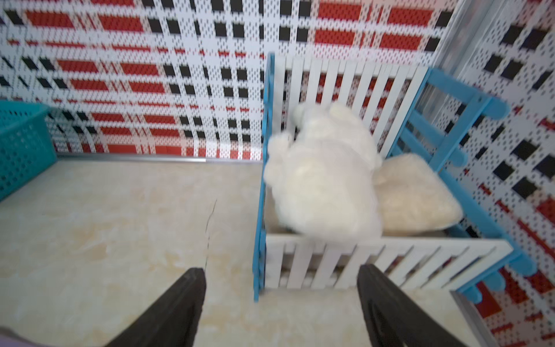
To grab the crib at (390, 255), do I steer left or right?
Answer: Right
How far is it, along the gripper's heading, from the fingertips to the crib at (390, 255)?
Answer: 10.4 cm
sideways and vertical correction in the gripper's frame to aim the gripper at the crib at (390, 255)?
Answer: Right by 13.3 cm, down by 9.8 cm
